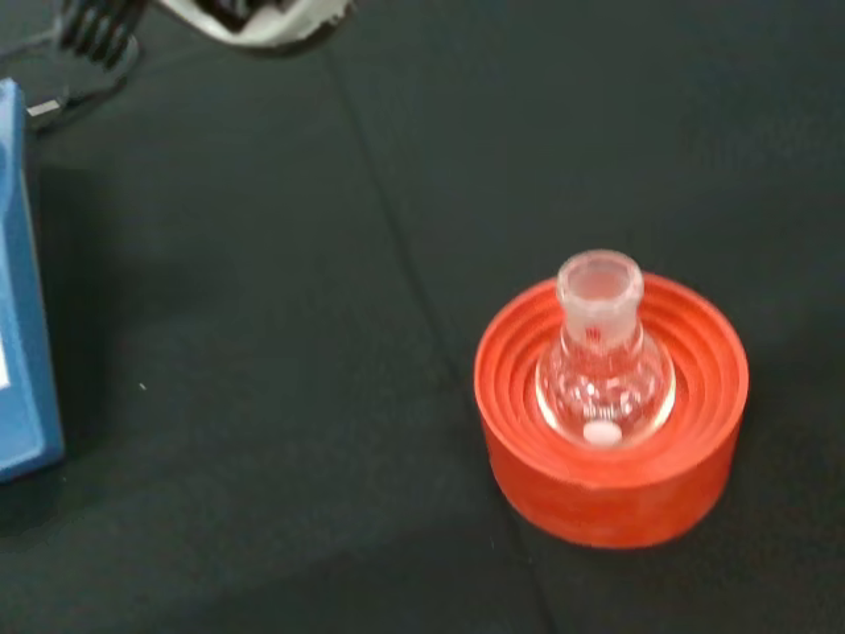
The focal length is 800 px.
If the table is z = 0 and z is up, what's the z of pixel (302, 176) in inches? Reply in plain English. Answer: It's 0.0 inches up.
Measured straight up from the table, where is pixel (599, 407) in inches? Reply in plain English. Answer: Its height is 1.9 inches.
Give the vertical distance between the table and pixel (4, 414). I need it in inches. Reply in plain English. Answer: It's 1.2 inches up.
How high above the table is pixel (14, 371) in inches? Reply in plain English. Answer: It's 1.5 inches up.
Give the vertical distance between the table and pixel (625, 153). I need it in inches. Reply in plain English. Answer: It's 0.0 inches up.
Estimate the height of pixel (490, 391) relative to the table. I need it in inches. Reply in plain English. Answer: Its height is 1.8 inches.
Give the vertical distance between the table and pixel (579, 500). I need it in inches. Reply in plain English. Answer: It's 1.5 inches up.
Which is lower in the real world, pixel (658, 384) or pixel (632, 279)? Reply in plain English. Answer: Pixel (658, 384) is lower.
